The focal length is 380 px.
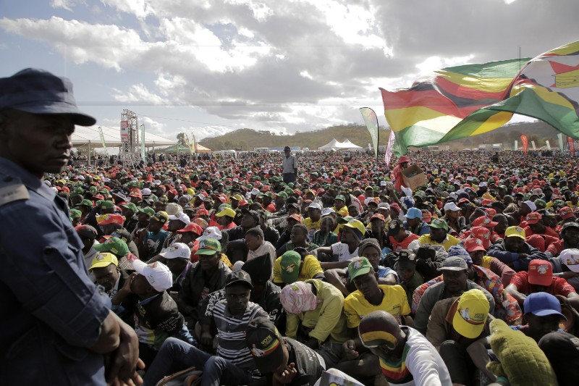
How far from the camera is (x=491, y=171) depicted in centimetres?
2338

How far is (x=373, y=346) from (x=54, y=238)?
88.1 inches

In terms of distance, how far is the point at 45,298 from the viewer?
1129 millimetres

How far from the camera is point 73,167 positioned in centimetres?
2592

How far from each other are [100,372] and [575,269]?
5.15 meters

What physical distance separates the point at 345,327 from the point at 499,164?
108 ft

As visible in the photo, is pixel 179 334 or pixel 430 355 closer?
pixel 430 355

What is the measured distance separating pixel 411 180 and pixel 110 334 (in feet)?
28.9

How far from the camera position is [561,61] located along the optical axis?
5750mm

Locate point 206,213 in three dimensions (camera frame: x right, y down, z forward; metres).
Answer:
(-1.77, 0.43, 8.22)

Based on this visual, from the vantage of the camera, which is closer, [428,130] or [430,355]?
[430,355]

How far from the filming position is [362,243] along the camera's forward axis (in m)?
4.90

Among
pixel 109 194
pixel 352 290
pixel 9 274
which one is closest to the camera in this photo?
pixel 9 274

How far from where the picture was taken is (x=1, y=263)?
42.7 inches

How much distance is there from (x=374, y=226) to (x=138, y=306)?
4.20 meters

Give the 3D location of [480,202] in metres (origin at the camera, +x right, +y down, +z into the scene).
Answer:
(5.07, 0.25, 10.20)

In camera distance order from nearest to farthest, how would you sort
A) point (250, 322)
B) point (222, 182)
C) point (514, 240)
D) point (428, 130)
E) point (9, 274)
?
point (9, 274)
point (250, 322)
point (514, 240)
point (428, 130)
point (222, 182)

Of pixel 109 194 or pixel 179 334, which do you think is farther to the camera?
pixel 109 194

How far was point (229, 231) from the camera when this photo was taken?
680cm

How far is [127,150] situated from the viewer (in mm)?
29203

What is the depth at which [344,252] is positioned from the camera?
18.5 ft

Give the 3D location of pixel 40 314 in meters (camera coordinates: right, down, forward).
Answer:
(-0.73, 0.36, 1.13)

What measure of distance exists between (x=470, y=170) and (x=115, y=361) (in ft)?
83.3
